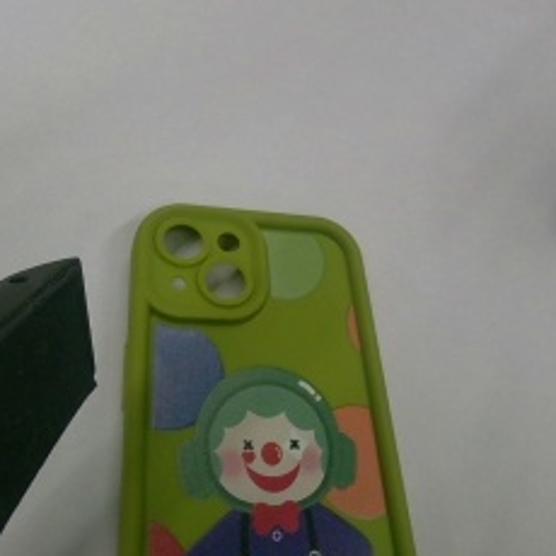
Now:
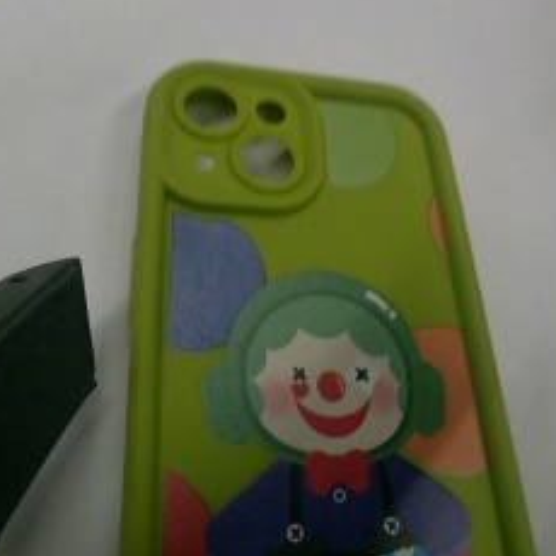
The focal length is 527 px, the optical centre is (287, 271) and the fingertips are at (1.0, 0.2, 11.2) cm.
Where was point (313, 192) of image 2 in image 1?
[259, 304]
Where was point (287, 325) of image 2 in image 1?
[239, 408]
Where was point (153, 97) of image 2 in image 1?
[140, 233]
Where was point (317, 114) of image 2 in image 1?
[263, 242]
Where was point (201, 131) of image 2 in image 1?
[176, 260]
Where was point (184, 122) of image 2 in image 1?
[163, 253]
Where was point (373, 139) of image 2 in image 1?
[305, 259]
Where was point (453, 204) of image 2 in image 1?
[365, 309]
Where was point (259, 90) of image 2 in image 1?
[220, 226]
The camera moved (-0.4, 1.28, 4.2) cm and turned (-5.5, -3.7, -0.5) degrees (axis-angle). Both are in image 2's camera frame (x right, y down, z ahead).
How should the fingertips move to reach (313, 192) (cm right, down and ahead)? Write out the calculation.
Match in image 1: (259, 304)
Lens distortion: small
Corrected for the turn = (259, 304) rotated by (5.5, 3.7, 0.5) degrees = (293, 253)
Disparity in y = 253 - 192 = 61 px
Pixels from centre = 253 - 271 = -18 px
Depth = (focal length * move down - pixels from centre * move ahead) / disparity = (527 * 1.28 - (-18) * 4.2) / 61 = (674.56 - (-75.6)) / 61 = 750.16 / 61 = 12.3 cm
Right of the camera = (x - centre x) * depth / focal length = (313 - 287) * 12.3 / 527 = 0.6 cm
Down from the camera = (y - centre y) * depth / focal length = (192 - 271) * 12.3 / 527 = -1.8 cm
From the fingertips = (right, down, depth) - fingertips = (0.6, -1.8, 12.3) - (1.0, 0.2, 11.2) = (-0.4, -2.0, 1.1) cm
If I closed now, would that point be between the fingertips? no
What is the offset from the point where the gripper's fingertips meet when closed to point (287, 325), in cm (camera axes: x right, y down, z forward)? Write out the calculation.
Match in image 1: (239, 408)
Lens distortion: small
Corrected for the turn = (239, 408) rotated by (5.5, 3.7, 0.5) degrees = (273, 354)
Disparity in y = 354 - 325 = 29 px
Pixels from centre = 354 - 271 = 83 px
Depth = (focal length * move down - pixels from centre * move ahead) / disparity = (527 * 1.28 - 83 * 4.2) / 29 = (674.56 - 348.6) / 29 = 325.96 / 29 = 11.2 cm
Right of the camera = (x - centre x) * depth / focal length = (287 - 287) * 11.2 / 527 = 0.0 cm
Down from the camera = (y - centre y) * depth / focal length = (325 - 271) * 11.2 / 527 = 1.1 cm
From the fingertips = (right, down, depth) - fingertips = (0.0, 1.1, 11.2) - (1.0, 0.2, 11.2) = (-1.0, 0.9, 0.0) cm
If I closed now, would that point be between the fingertips? yes
